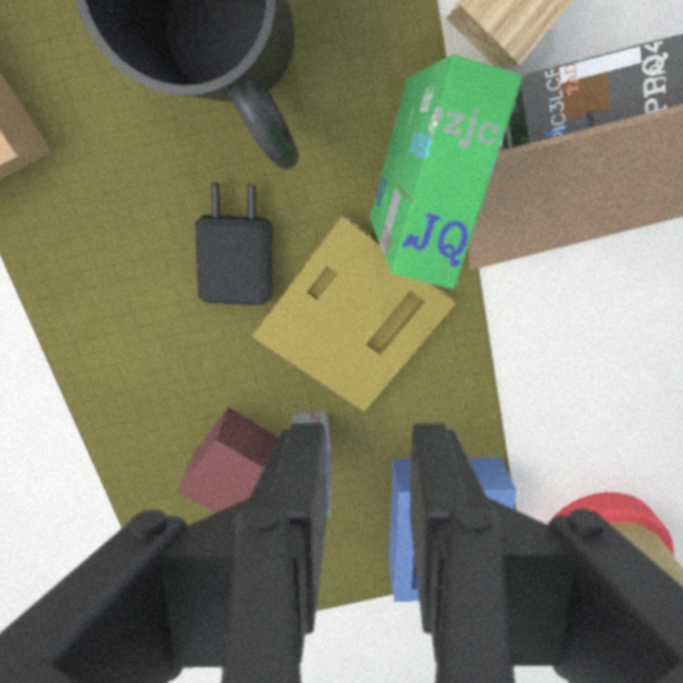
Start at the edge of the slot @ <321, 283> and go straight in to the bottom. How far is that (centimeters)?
0.7
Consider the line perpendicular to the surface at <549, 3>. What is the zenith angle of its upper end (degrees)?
0
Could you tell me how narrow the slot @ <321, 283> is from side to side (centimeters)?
0.8
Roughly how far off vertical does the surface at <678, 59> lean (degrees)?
90
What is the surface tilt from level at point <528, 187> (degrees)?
42
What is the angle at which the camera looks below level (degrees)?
69
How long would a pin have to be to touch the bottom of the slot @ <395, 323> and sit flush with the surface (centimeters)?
1.0
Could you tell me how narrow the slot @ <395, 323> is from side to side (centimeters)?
1.2
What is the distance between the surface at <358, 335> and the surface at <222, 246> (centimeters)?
9.1
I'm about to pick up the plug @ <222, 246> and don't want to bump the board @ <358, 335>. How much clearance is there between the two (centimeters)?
0.4
